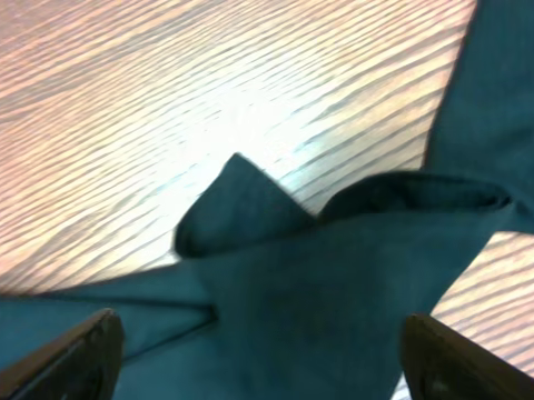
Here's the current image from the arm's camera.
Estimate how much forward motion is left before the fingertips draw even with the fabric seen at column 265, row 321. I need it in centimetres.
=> 9.7 centimetres.
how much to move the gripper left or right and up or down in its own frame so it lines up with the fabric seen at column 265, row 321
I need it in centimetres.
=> 0.2 centimetres right / 8.9 centimetres down.
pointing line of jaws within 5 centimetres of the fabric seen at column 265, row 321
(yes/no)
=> No.
